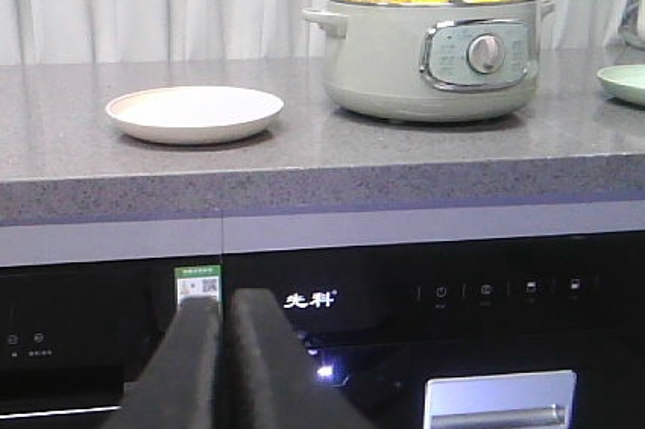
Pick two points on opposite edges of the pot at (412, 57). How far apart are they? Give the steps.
Physical size ~ 22.7 cm
Edges: (324, 62), (538, 51)
Size in the image = sqrt((538 - 324)**2 + (62 - 51)**2) = 214 px
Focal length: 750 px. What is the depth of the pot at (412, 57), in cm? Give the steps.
Distance = focal length * physical size / size in the image = 750 * 22.7 / 214 = 79.6 cm
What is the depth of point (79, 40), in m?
1.272
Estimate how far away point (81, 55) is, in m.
1.290
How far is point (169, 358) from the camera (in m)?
0.090
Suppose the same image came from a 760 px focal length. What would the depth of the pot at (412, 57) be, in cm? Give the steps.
Distance = focal length * physical size / size in the image = 760 * 22.7 / 214 = 80.6 cm
